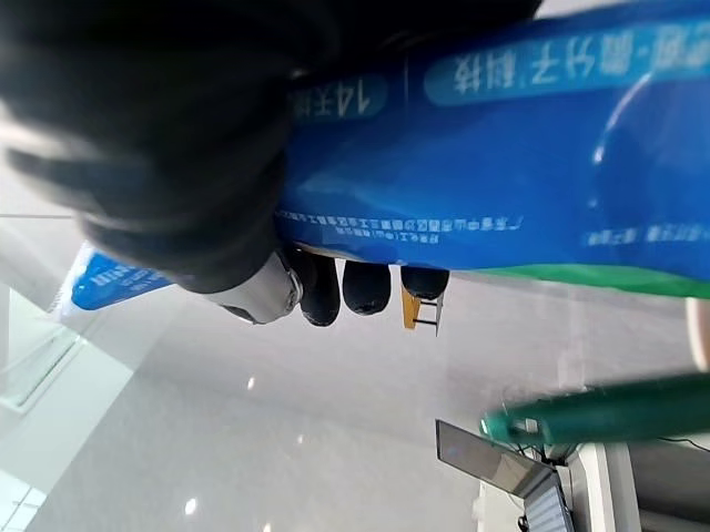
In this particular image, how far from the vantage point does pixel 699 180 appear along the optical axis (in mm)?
62

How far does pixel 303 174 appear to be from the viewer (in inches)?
3.42

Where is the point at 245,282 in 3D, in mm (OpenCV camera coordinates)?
(-24, 0, 89)

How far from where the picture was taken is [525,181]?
7.5cm

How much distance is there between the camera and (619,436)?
0.114 m

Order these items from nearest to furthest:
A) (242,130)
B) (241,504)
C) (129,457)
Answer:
1. (242,130)
2. (241,504)
3. (129,457)

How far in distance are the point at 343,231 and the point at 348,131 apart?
2.4 centimetres

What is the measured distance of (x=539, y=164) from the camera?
0.238 ft

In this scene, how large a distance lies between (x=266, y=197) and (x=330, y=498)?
141.1 cm

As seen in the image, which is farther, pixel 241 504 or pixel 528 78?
pixel 241 504

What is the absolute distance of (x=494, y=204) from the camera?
0.079 meters

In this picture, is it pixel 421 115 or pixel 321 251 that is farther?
pixel 321 251

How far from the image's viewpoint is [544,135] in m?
0.070

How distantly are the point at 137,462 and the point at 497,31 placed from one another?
78.11 inches

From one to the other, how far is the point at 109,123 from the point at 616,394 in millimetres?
153

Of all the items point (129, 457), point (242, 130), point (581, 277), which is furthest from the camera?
point (129, 457)

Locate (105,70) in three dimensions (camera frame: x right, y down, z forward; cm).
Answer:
(-3.1, -2.8, 4.7)

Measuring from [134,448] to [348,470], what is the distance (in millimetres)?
1046

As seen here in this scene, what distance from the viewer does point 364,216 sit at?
89 mm

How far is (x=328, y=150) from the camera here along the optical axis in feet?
0.279

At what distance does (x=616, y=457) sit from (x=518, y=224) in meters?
0.893

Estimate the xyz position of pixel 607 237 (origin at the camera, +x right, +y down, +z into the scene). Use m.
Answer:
(0.057, -0.009, 0.074)

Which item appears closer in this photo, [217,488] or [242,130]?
[242,130]
